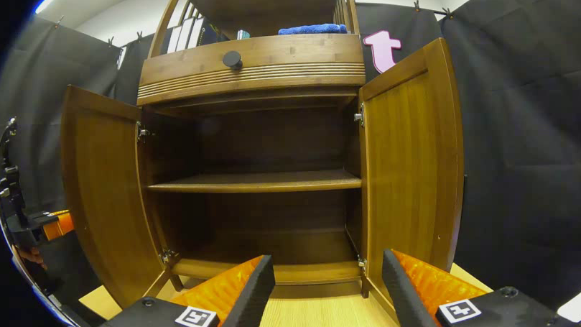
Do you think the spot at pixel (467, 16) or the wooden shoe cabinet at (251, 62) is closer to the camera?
The wooden shoe cabinet at (251, 62)
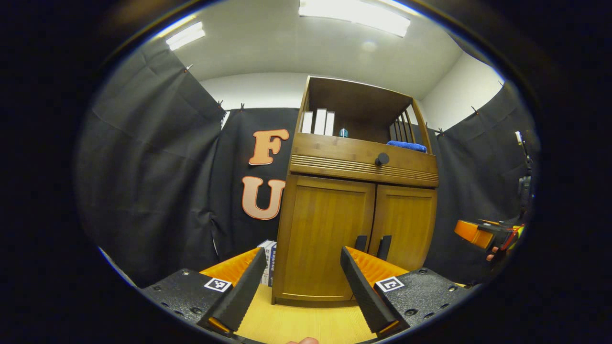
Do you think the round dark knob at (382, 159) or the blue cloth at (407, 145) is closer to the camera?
The round dark knob
